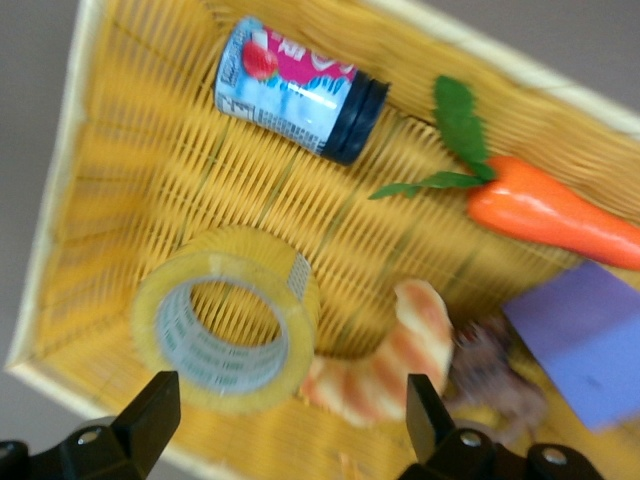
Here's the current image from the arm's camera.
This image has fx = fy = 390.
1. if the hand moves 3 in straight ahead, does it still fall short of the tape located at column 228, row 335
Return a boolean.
True
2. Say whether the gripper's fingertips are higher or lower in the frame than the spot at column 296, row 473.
Higher
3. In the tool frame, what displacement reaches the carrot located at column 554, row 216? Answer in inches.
Right: 5.5 in / up: 2.7 in / forward: 2.1 in
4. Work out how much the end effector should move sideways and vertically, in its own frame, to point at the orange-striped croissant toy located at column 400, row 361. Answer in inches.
Right: 2.4 in / down: 1.1 in
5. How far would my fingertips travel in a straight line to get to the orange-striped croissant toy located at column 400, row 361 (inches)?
About 4.2 in
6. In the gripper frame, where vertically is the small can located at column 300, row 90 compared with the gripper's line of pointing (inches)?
Up: 5.1 in
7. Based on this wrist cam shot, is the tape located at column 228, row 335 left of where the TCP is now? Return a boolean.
True
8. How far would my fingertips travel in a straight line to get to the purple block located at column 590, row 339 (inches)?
About 6.1 in
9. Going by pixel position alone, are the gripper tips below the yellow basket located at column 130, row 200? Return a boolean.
True
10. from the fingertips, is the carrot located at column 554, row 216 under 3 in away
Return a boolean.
False
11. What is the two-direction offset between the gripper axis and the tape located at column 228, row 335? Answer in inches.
Left: 2.3 in / down: 1.0 in
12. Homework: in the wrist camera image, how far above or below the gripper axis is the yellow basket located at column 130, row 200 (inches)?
Up: 3.0 in
